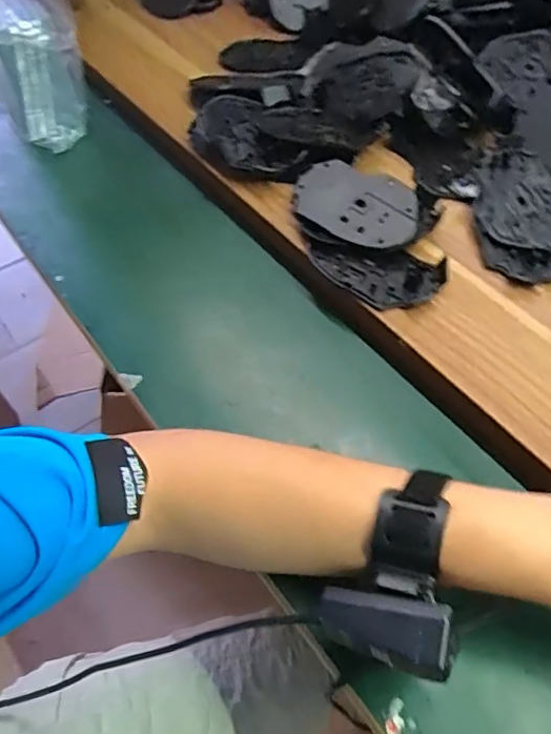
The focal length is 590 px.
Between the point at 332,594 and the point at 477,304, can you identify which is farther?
the point at 477,304

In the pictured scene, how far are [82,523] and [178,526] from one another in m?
0.06

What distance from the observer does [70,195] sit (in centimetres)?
59.0

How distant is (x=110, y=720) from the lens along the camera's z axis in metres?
0.43

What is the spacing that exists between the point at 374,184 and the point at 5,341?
1.19 m

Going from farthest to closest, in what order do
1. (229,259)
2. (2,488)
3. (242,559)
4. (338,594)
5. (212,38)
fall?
(212,38)
(229,259)
(242,559)
(338,594)
(2,488)

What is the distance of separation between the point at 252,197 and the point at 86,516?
0.34m

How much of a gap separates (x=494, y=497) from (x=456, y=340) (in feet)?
0.52

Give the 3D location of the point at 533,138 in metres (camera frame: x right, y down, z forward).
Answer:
(0.226, -0.199, 0.526)

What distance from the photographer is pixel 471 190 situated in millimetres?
530

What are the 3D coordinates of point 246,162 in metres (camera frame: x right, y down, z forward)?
(-0.025, -0.181, 0.543)

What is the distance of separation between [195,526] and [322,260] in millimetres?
254

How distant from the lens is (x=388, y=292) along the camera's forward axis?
465 millimetres

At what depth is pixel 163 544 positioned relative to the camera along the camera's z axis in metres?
0.34

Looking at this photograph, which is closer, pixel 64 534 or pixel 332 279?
pixel 64 534

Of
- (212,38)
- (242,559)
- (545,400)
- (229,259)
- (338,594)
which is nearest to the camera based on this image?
(338,594)

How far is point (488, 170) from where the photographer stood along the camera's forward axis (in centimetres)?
53.1

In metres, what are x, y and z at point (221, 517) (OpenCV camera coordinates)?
(-0.030, 0.085, 0.330)

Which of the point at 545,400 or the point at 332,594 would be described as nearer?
the point at 332,594

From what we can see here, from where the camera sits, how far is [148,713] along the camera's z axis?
435 mm

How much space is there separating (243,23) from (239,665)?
0.70 meters

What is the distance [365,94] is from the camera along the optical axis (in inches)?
23.20

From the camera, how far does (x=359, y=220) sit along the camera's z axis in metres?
0.49
